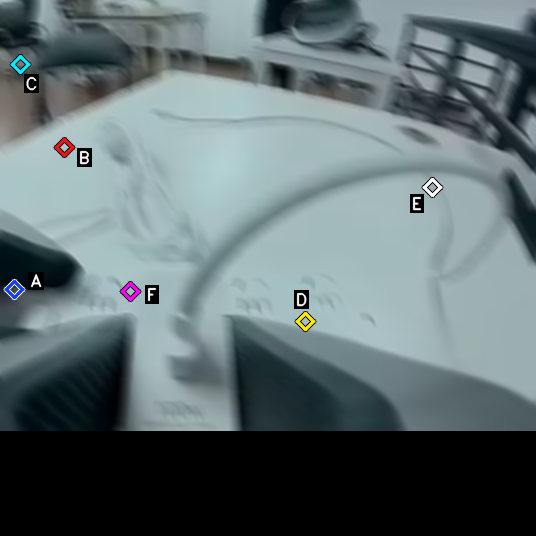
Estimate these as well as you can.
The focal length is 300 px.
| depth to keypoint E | 0.365 m |
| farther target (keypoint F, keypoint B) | keypoint B |
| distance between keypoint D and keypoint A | 0.162 m |
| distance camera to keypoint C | 3.044 m |
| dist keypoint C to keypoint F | 4.979 m |
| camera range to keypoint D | 0.167 m |
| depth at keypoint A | 0.130 m |
